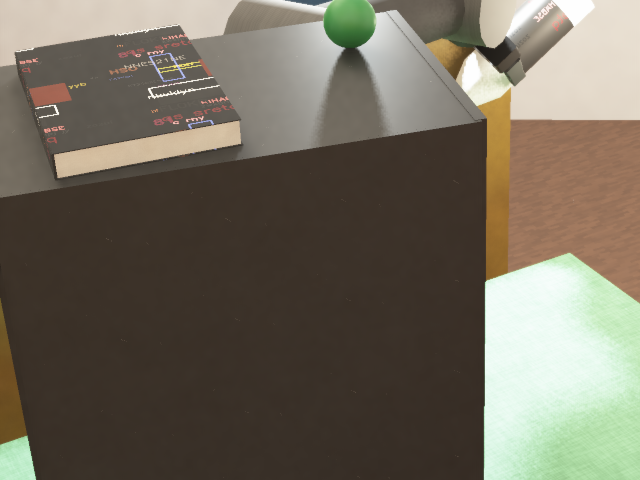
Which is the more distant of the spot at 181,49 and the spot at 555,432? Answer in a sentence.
The spot at 555,432 is deeper.
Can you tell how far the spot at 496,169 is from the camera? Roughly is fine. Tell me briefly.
Close to 2.2 m.
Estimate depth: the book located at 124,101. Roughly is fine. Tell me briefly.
Somewhere near 1.3 m.
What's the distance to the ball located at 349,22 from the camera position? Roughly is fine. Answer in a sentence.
It's roughly 1.4 m from the lens.
